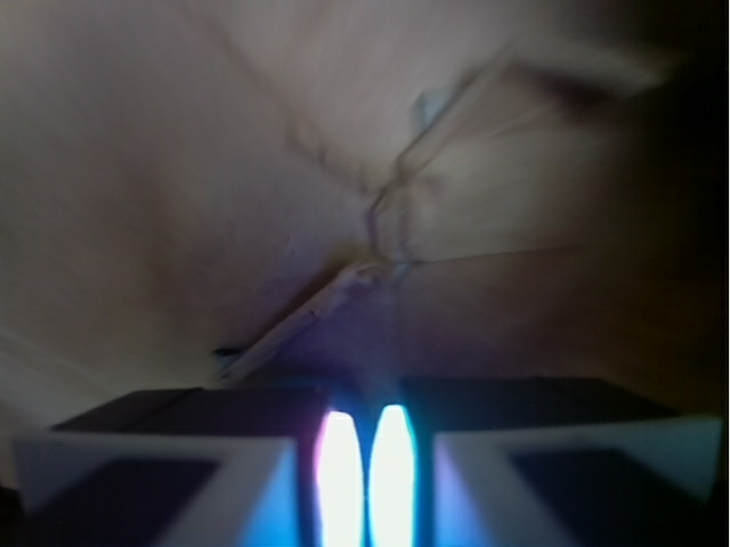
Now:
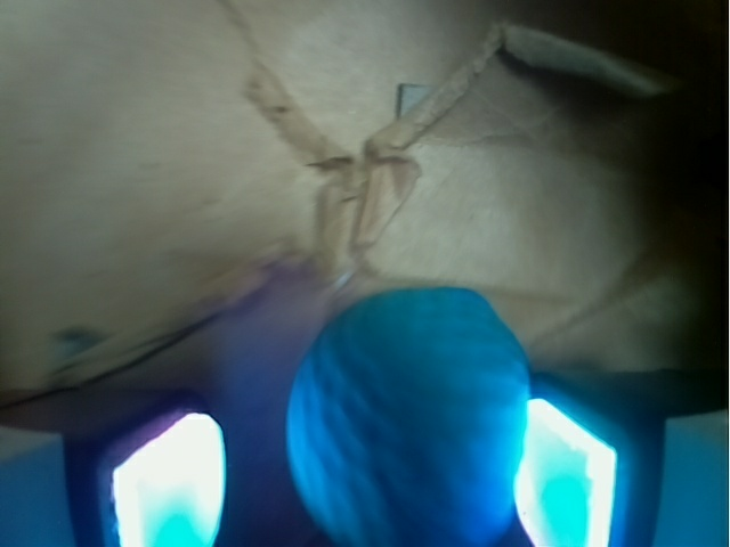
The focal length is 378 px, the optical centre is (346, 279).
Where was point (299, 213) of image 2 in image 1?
[356, 232]
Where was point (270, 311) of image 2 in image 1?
[350, 309]
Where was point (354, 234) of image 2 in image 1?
[402, 238]
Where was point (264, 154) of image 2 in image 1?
[318, 191]
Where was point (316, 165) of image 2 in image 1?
[360, 190]
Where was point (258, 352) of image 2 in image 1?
[347, 339]
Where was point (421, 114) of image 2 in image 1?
[441, 126]
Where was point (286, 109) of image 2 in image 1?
[328, 150]
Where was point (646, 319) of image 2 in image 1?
[648, 255]
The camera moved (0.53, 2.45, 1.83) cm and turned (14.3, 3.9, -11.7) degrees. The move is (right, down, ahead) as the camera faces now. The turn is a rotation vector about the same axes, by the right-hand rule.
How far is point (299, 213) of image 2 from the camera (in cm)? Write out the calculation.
Same point in image 1: (356, 232)
Lens distortion: small
With the camera's turn undone = (356, 232) rotated by (-14.3, -3.9, 11.7) degrees = (330, 327)
Disparity in y = 327 - 213 = 114 px
Pixels from centre = 327 - 279 = 48 px
Depth = (focal length × move down - pixels from centre × move ahead) / disparity = (378 × 2.45 - 48 × 1.83) / 114 = (926.1 - 87.84) / 114 = 838.26 / 114 = 7.4 cm
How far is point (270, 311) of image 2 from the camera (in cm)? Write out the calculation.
Same point in image 1: (350, 309)
Lens distortion: small
With the camera's turn undone = (350, 309) rotated by (-14.3, -3.9, 11.7) degrees = (307, 405)
Disparity in y = 405 - 311 = 94 px
Pixels from centre = 405 - 279 = 126 px
Depth = (focal length × move down - pixels from centre × move ahead) / disparity = (378 × 2.45 - 126 × 1.83) / 94 = (926.1 - 230.58) / 94 = 695.52 / 94 = 7.4 cm
